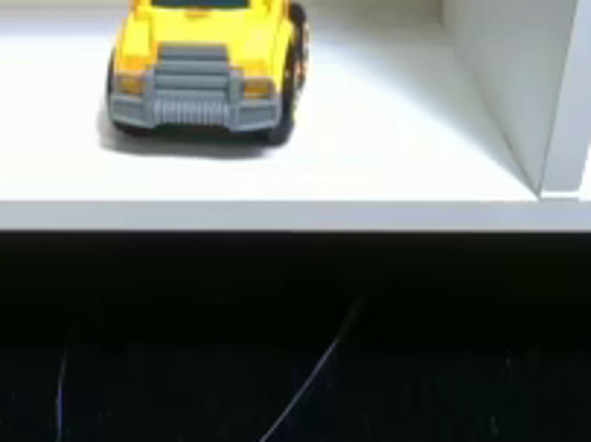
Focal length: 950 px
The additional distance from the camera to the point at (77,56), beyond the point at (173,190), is 3.8 in.
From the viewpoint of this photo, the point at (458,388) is 14.8 in away.
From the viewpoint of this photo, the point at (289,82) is 13.0 in away.
